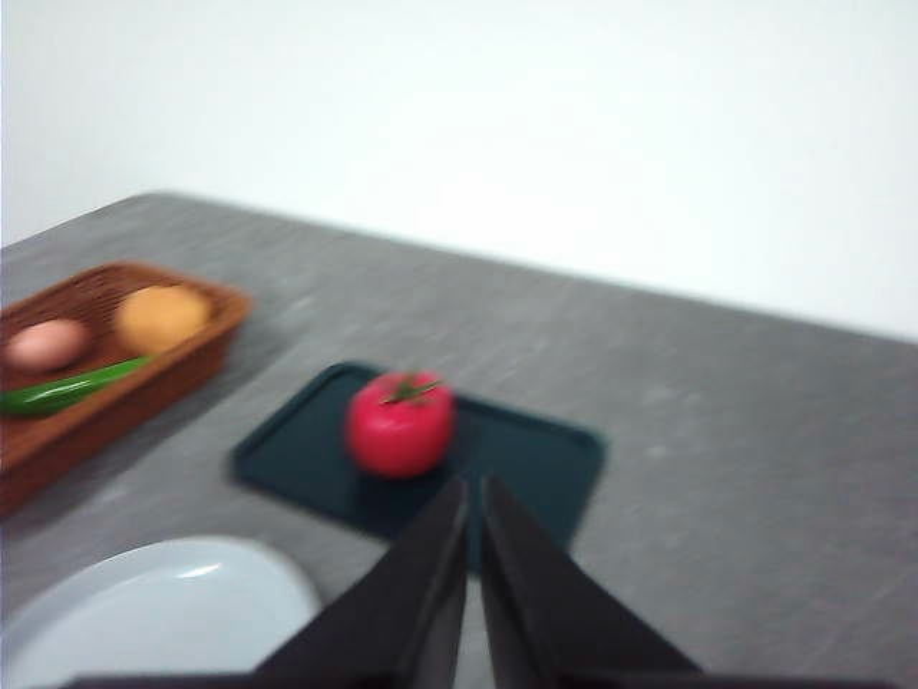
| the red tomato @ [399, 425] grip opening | 7.6 centimetres. |
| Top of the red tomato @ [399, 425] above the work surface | 7.1 centimetres. |
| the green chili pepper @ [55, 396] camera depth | 51.7 centimetres. |
